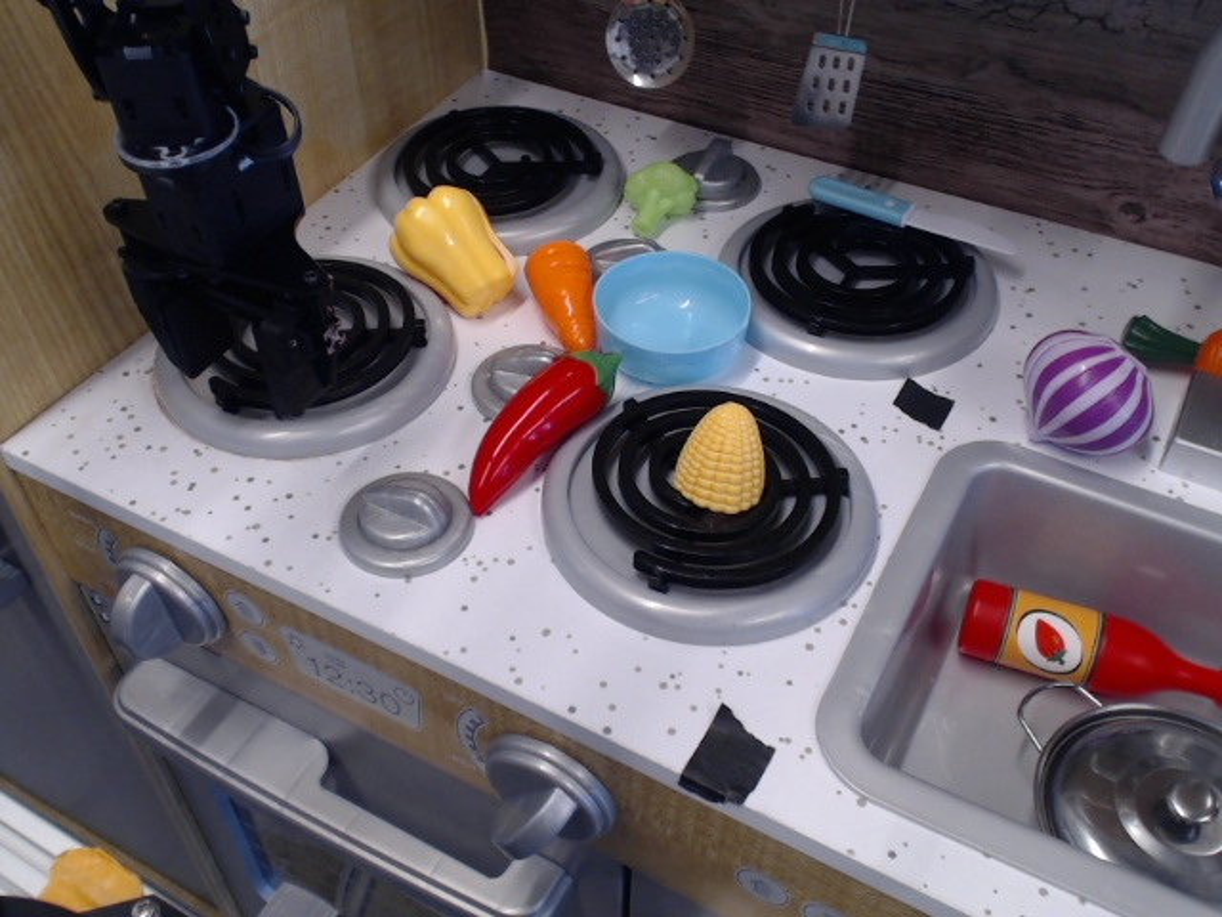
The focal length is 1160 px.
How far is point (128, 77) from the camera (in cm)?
35.6
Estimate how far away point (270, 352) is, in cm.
41.2
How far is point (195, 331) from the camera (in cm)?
45.6
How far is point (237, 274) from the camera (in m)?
0.399
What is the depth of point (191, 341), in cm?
45.6
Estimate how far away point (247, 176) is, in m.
0.396
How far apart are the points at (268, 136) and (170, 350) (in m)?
0.102
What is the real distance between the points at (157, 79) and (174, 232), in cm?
5.9
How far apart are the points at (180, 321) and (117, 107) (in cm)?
10.2
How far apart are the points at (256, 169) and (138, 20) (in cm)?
5.9
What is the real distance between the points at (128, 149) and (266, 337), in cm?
7.4
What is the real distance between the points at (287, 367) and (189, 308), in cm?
6.5
